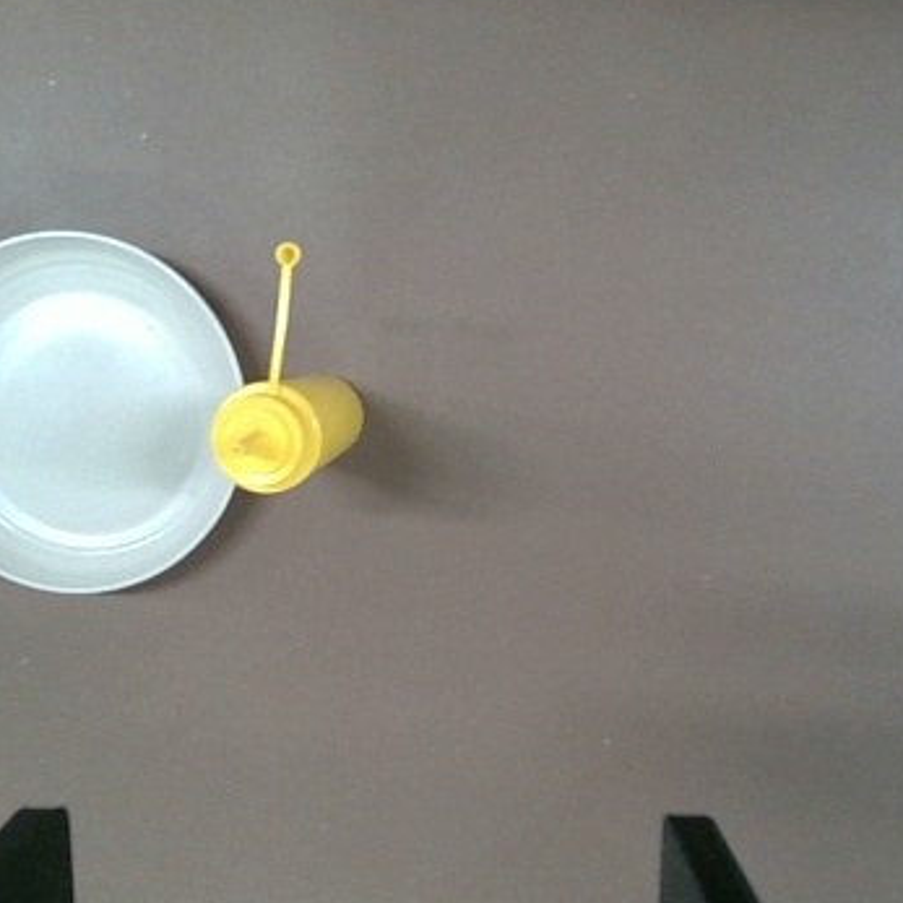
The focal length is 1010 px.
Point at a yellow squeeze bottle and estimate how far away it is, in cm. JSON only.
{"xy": [282, 433], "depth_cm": 42.4}
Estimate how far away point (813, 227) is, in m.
0.537
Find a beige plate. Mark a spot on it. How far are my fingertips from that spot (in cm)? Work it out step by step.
Where the fingertips would meet: pixel (374, 836), depth ≈ 16.4 cm
Beige plate: pixel (66, 412), depth ≈ 56.8 cm
Ahead = object depth - fingertip depth = 56.8 - 16.4 = 40.4 cm
Right of the fingertips ≈ -20.1 cm
Down from the fingertips ≈ -9.2 cm
Straight-line distance = √(ahead² + right² + down²) = √(40.4² + (-20.1)² + (-9.2)²) = 46.1 cm
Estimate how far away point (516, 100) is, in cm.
53.8
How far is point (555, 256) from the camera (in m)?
0.546
